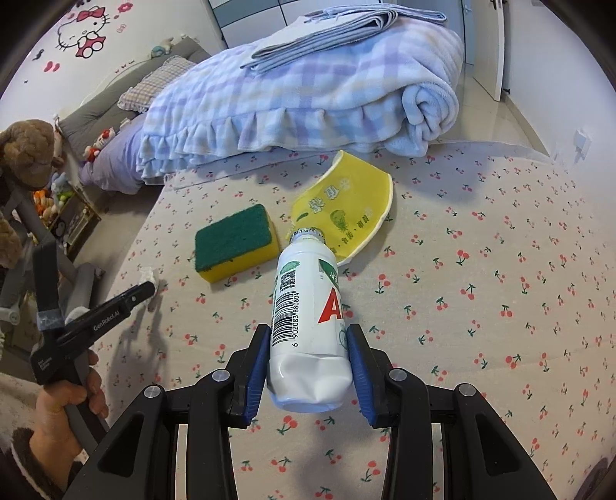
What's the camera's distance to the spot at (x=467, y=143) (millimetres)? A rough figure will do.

268

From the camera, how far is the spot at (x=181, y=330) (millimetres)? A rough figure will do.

221

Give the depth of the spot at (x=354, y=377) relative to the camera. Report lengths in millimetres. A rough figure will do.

92

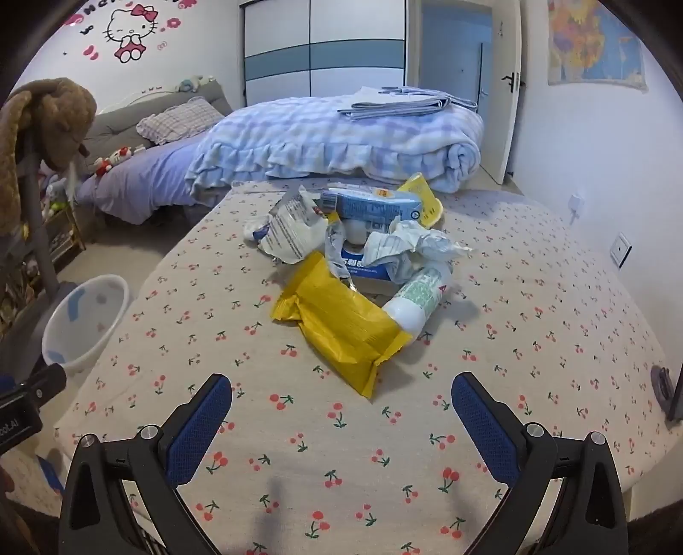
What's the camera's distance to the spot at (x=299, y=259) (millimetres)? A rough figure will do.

246

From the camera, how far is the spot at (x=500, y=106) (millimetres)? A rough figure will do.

1513

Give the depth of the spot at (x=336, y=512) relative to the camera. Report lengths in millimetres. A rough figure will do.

112

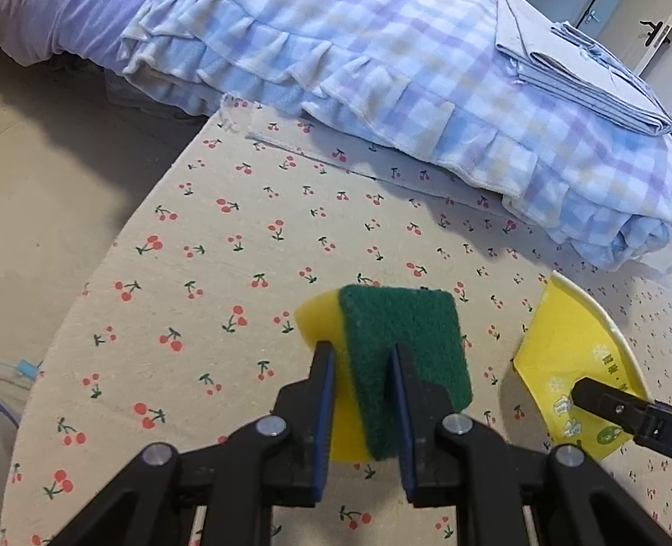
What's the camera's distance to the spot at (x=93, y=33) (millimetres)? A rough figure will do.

438

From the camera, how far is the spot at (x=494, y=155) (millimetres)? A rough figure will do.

292

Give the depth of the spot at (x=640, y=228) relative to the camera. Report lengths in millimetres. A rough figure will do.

284

